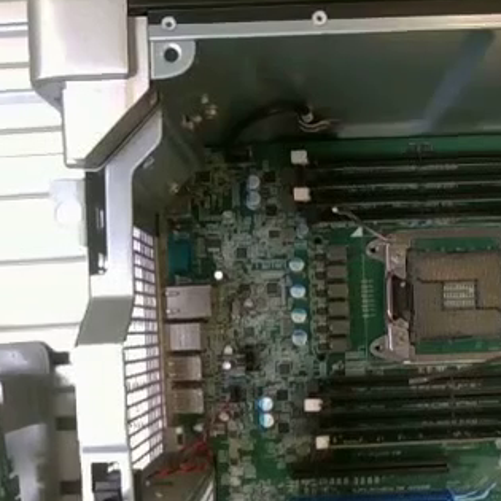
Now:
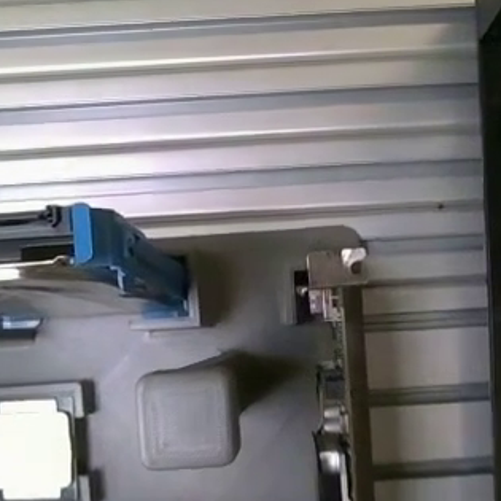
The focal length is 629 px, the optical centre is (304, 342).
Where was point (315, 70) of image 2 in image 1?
[12, 208]
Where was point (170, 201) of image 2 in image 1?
out of view
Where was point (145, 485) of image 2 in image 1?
out of view
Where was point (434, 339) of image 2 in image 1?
hidden
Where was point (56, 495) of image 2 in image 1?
out of view
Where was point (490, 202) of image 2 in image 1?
hidden
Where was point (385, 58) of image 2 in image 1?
hidden
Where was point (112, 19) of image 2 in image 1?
out of view
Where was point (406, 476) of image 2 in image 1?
out of view
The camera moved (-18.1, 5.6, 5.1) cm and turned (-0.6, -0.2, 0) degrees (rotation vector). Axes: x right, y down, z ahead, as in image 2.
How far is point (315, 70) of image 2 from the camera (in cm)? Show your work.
Same point in image 1: (12, 208)
Lens distortion: small
With the camera's turn undone = (12, 208) rotated by (0.6, 0.2, 0) degrees = (14, 201)
Parallax in x = 14 - 315 = -301 px
Pixels from centre = 14 - 304 = -290 px
Depth = (focal length * move right - pixels from centre * move ahead) / parallax = (629 * (-18.1) - (-290) * 5.1) / (-301) = (-11384.9 - (-1479)) / (-301) = -9905.9 / (-301) = 32.9 cm
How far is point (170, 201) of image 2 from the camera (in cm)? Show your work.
Same point in image 1: out of view, so can't triangulate
Depth ≈ 32.9 cm
